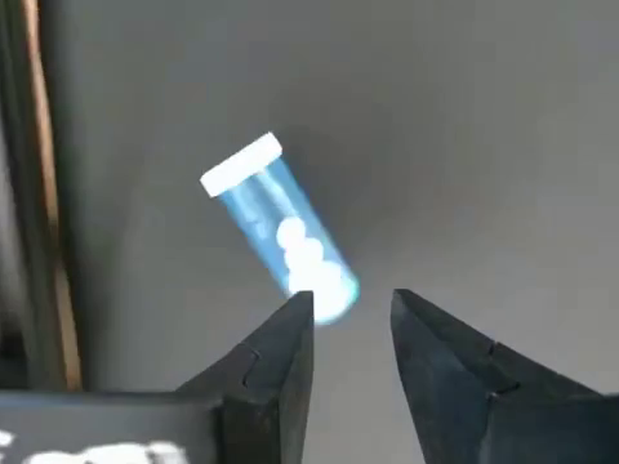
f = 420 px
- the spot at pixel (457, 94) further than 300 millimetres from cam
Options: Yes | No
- No
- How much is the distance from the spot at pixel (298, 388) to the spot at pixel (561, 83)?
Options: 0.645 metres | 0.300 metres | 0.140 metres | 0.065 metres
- 0.140 metres
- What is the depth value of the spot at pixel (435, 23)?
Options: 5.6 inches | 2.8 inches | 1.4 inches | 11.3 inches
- 5.6 inches
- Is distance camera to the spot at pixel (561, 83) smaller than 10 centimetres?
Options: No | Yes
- No
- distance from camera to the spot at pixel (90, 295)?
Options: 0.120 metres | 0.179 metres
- 0.179 metres
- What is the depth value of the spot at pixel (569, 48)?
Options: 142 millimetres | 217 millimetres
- 142 millimetres
